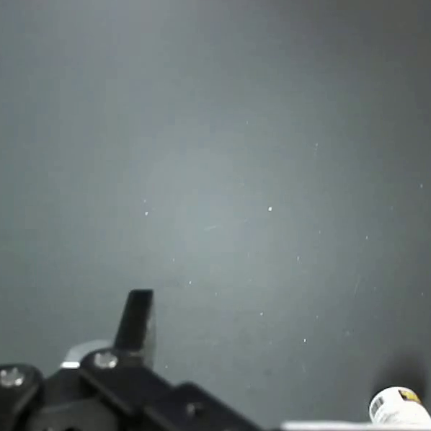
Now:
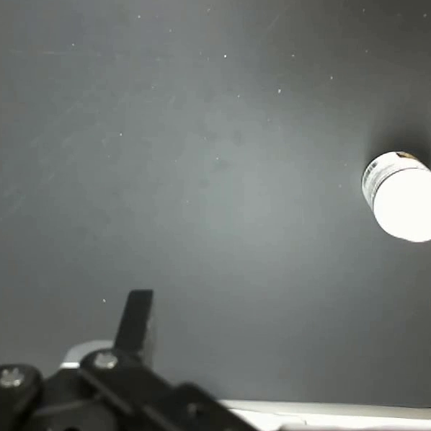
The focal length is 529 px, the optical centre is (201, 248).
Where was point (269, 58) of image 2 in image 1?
[300, 315]
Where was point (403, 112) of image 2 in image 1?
[405, 357]
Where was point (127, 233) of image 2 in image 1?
out of view
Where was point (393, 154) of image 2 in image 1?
[398, 391]
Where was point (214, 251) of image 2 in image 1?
out of view
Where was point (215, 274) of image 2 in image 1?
out of view
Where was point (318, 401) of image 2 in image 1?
out of view
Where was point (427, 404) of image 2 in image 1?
out of view
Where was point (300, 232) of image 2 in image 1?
out of view
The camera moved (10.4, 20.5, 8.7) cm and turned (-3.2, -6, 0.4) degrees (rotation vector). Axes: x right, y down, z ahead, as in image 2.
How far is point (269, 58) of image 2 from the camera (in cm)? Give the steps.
Same point in image 1: (300, 315)
Lens distortion: small
Corrected for the turn = (300, 315) rotated by (3.2, 6, -0.4) degrees = (358, 286)
Shift in y = 286 - 58 = 228 px
Pixels from centre = 286 - 248 = 38 px
Depth = (focal length * move down - pixels from centre * move ahead) / shift = (529 * 20.5 - 38 * 8.7) / 228 = (10844.5 - 330.6) / 228 = 10513.9 / 228 = 46.1 cm
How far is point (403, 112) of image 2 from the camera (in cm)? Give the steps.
Same point in image 1: (405, 357)
Lens distortion: small
Corrected for the turn = (405, 357) rotated by (3.2, 6, -0.4) degrees = (470, 329)
Shift in y = 329 - 112 = 217 px
Pixels from centre = 329 - 248 = 81 px
Depth = (focal length * move down - pixels from centre * move ahead) / shift = (529 * 20.5 - 81 * 8.7) / 217 = (10844.5 - 704.7) / 217 = 10139.8 / 217 = 46.7 cm
